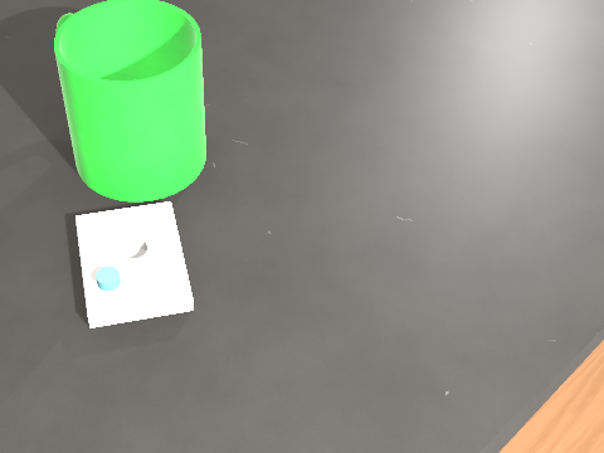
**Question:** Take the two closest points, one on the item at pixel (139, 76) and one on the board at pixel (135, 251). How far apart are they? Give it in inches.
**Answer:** 0.6

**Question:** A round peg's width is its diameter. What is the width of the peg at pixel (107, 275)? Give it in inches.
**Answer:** 0.5

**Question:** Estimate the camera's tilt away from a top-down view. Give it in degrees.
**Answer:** 43

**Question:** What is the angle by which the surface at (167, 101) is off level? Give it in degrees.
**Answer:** 90

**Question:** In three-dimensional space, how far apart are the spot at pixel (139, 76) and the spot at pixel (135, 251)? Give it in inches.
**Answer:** 5.4

